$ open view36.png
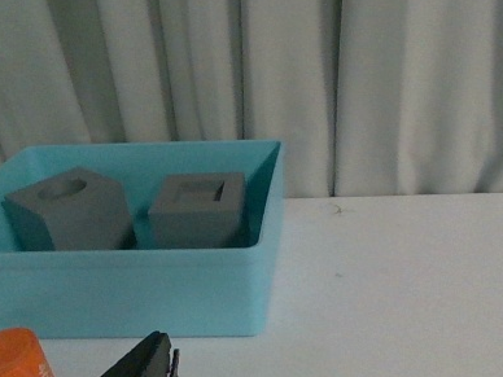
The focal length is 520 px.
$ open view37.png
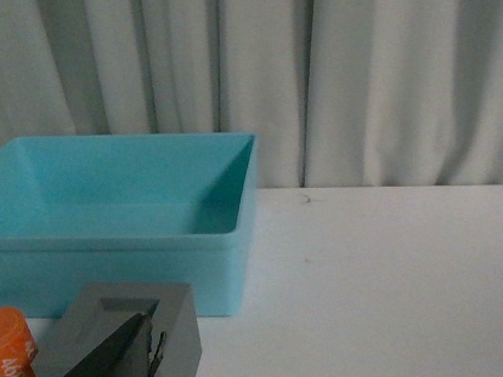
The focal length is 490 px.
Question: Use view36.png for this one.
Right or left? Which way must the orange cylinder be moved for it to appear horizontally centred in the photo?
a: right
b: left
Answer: a

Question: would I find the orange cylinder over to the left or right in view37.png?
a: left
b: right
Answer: a

